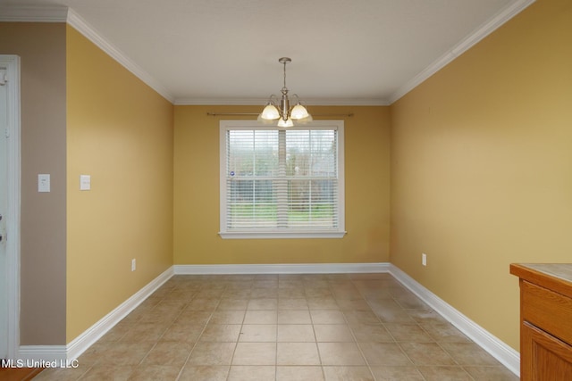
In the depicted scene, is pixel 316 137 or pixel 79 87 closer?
pixel 79 87

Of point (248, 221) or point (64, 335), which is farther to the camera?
point (248, 221)

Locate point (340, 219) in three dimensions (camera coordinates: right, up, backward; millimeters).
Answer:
(822, -435, -4539)

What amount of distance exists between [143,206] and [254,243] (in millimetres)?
1675

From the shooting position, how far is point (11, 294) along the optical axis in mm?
2148

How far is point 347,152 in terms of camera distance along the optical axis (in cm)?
453

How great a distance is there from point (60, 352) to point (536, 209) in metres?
3.48

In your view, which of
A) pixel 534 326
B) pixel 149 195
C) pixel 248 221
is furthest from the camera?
pixel 248 221

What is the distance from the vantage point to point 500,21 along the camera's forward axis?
223 centimetres

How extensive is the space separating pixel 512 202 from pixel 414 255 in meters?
1.72

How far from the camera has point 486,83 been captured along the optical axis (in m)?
2.41

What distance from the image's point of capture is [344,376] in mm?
2072

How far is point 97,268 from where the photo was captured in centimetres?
260

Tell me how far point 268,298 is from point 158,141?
8.06ft

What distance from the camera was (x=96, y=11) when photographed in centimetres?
220

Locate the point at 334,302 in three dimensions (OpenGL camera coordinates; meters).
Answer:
(0.55, -1.27, -3.40)

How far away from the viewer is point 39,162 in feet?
7.16

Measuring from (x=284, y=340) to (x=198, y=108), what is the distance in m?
3.41

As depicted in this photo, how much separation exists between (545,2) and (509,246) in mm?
1625

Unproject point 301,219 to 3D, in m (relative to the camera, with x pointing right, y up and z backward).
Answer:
(0.24, -0.45, -4.56)

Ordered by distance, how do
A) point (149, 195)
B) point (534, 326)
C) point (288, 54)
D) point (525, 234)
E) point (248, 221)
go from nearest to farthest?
point (534, 326) < point (525, 234) < point (288, 54) < point (149, 195) < point (248, 221)

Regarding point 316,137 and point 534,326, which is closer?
point 534,326

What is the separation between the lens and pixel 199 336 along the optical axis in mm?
2621
